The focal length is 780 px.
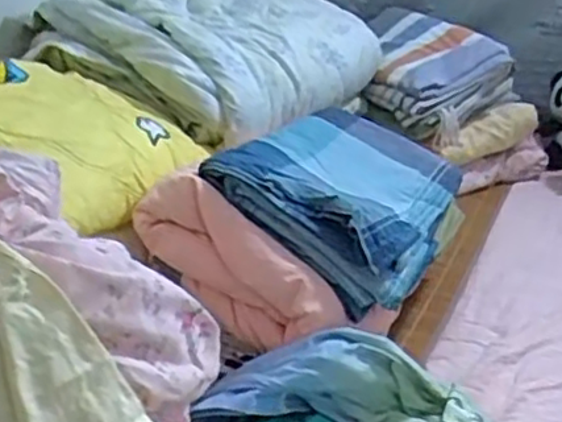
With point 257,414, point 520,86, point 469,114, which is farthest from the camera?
point 520,86

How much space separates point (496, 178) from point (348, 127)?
0.536 meters

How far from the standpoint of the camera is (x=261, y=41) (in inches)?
51.03

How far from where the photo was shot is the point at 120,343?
0.620 m

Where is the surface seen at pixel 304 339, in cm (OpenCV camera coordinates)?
(2.8, 14.8, 90.5)

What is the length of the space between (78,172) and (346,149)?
1.327ft

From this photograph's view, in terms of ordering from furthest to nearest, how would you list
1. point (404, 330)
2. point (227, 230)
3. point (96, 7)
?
point (96, 7), point (404, 330), point (227, 230)

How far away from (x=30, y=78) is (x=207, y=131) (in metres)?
0.257

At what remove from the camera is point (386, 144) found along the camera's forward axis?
3.877 ft

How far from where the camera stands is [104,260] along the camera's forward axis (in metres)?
0.640

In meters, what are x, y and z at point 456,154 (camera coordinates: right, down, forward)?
(0.348, -0.111, 1.529)

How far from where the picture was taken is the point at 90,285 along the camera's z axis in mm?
604

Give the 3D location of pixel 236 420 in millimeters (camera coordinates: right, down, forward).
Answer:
(-48, 227, 860)

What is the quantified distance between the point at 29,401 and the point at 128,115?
24.27 inches

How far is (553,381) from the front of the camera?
101.0cm

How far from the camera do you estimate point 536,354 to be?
1.066 m

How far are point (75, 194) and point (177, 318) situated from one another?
318mm

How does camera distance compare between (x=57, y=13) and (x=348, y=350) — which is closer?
(x=348, y=350)

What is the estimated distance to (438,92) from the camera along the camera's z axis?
149.1 centimetres

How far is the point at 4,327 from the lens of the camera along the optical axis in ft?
1.776

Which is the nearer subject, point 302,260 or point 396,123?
point 302,260

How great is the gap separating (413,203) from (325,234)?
22.6 cm

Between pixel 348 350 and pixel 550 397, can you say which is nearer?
pixel 348 350
